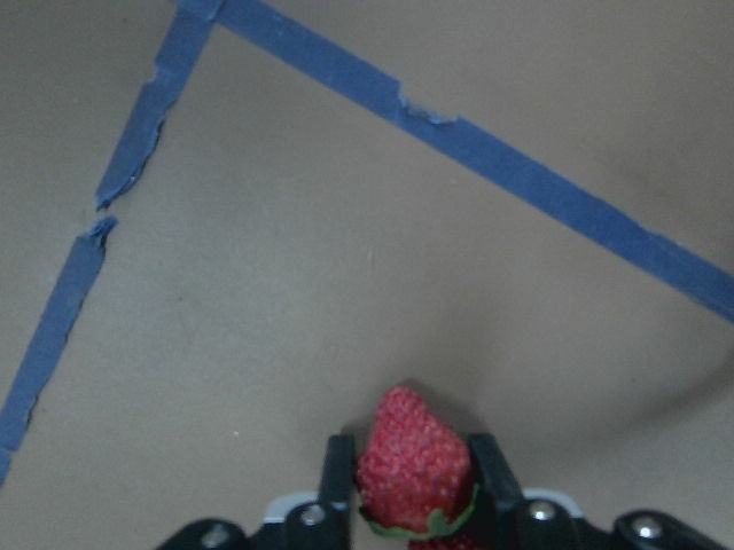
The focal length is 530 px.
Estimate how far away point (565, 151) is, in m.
0.14
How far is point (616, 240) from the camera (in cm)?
13.8
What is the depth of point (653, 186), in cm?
13.4
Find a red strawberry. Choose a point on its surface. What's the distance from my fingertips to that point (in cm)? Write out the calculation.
Where the fingertips would meet: pixel (409, 468), depth ≈ 16.0 cm
Red strawberry: pixel (414, 469), depth ≈ 13.2 cm
Ahead = object depth − fingertip depth = 13.2 − 16.0 = -2.8 cm
Right of the fingertips ≈ -0.1 cm
Down from the fingertips ≈ -1.0 cm
Straight-line distance = √(ahead² + right² + down²) = √((-2.8)² + (-0.1)² + (-1.0)²) = 3.0 cm
